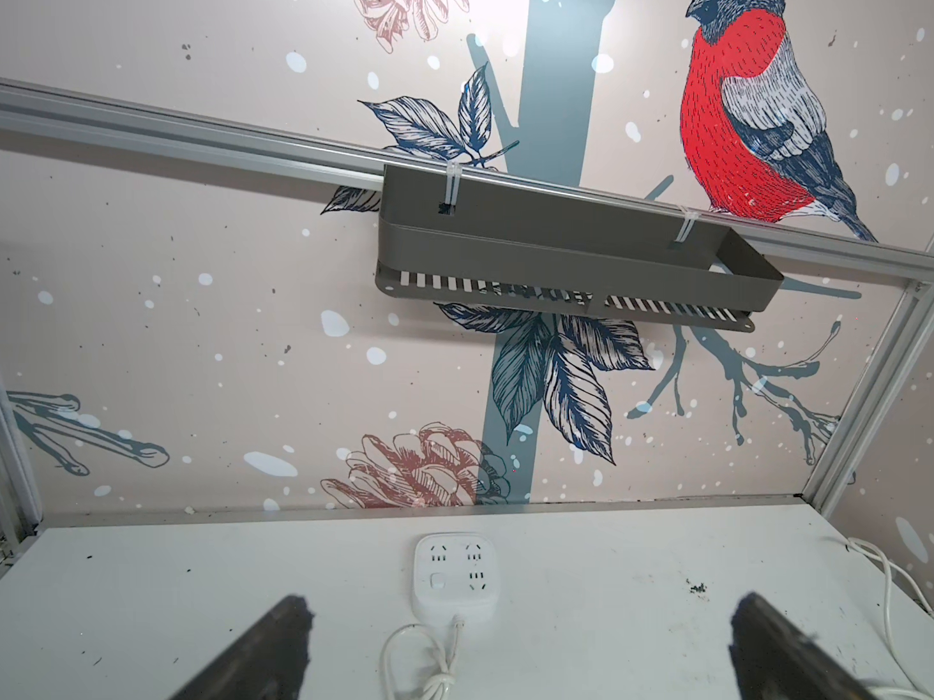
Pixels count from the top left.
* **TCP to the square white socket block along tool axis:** 11.0 inches.
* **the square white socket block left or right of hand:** Left.
